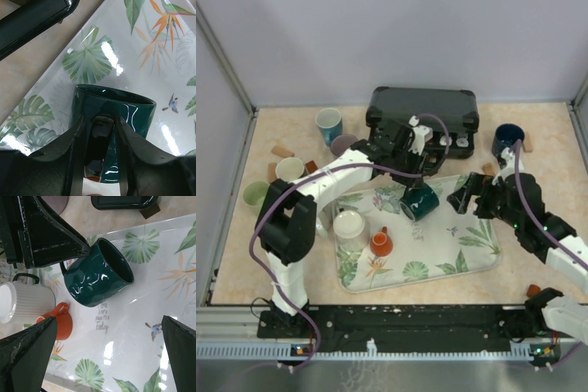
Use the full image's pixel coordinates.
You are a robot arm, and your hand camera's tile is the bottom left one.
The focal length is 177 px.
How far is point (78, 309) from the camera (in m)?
0.37
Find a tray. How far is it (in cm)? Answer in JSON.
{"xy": [186, 318], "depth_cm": 26.1}
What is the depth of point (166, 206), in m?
0.30
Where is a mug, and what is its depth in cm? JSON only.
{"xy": [98, 274], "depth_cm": 24.8}
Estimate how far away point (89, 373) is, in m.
0.34
